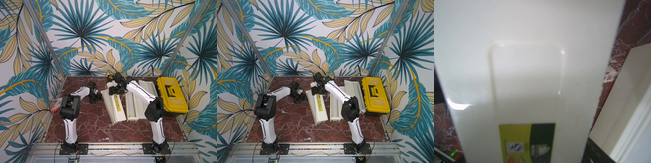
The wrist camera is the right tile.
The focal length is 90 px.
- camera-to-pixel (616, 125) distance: 0.162 m.
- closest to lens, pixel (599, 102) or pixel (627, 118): Pixel (627, 118).
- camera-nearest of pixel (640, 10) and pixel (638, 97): Pixel (638, 97).
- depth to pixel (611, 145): 0.157 m.
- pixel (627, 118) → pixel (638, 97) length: 0.031 m.
